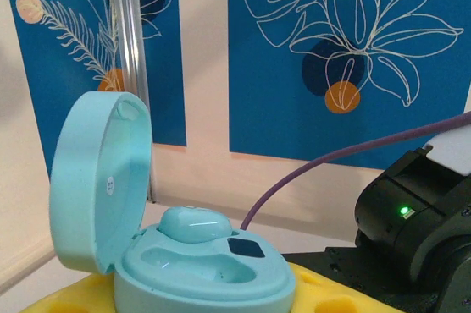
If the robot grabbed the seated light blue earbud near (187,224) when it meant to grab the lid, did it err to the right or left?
right
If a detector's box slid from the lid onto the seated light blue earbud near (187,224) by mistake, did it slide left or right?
right
